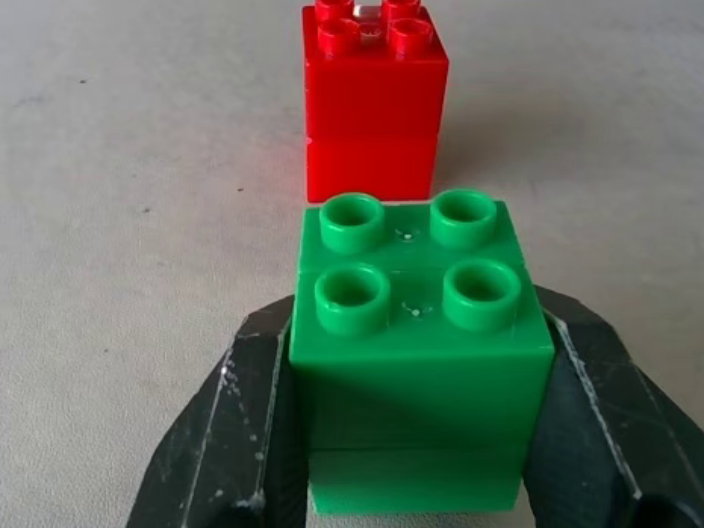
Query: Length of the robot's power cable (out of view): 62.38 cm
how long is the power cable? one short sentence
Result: The power cable is 62.38 cm long.
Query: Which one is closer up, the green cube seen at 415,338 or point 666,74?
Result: the green cube seen at 415,338
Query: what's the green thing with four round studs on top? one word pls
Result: Block
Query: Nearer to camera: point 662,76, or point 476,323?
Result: point 476,323
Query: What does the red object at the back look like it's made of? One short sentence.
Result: It looks like it's made of shiny plastic.
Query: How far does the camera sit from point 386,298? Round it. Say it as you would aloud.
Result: seven centimetres
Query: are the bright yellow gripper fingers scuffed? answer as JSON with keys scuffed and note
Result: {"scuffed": true, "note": "the gripper fingers are black, not bright yellow"}
